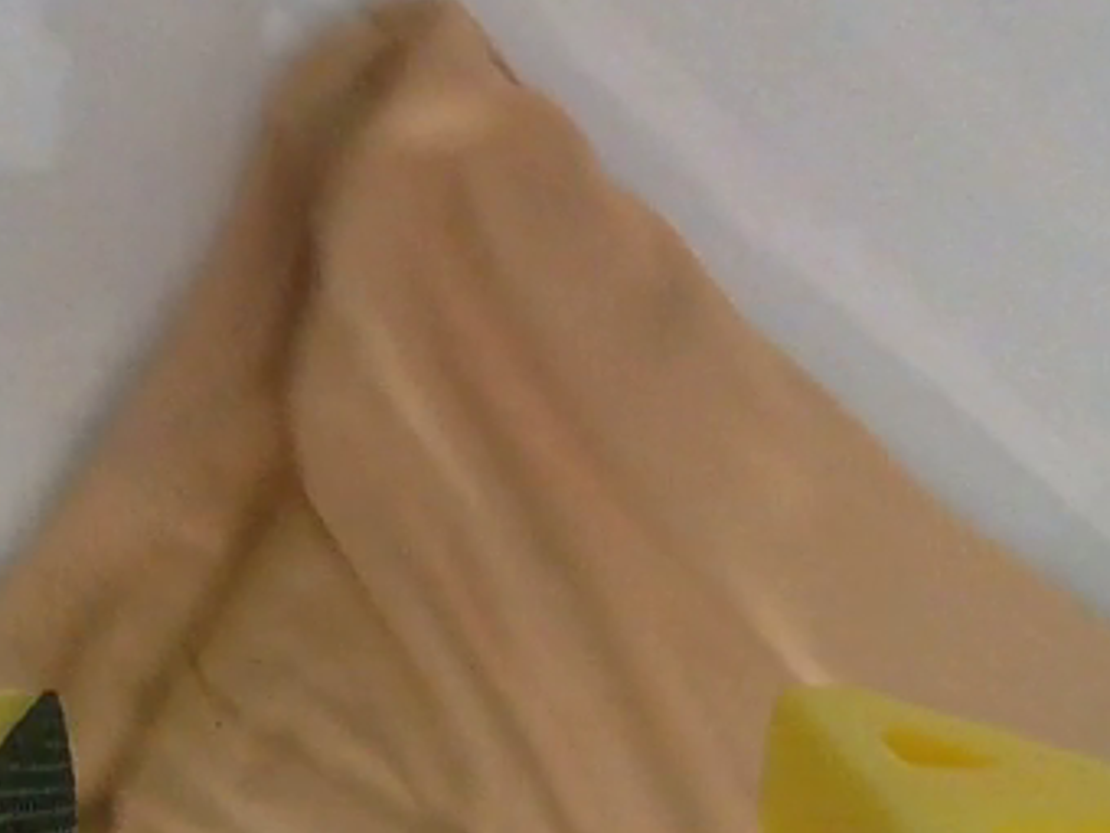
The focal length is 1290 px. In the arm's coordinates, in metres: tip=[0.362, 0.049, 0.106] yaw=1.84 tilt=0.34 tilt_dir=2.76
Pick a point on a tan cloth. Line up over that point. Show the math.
Tan cloth: at (458, 573)
Where the gripper would land: (279, 411)
Gap right in the image ≈ 0.026 m
Gap up in the image ≈ -0.027 m
Image right, in the arm's axes = (cos(yaw), sin(yaw)) = (cos(1.84), sin(1.84)) = (-0.266, 0.964)
Image up, in the arm's axes = (-sin(yaw), cos(yaw)) = (-0.964, -0.266)
Move = gap right · image right + gap up · image up = 0.026 · (-0.266, 0.964) + (-0.027) · (-0.964, -0.266) = (0.019, 0.032) m
Goal = tip + move = (0.362, 0.049) + (0.019, 0.032) = (0.381, 0.081) m
Length of the move = √(0.019² + 0.032²) = 0.037 m
Already lined up (within 0.02 m)? 0.037 ≥ 0.02, so no
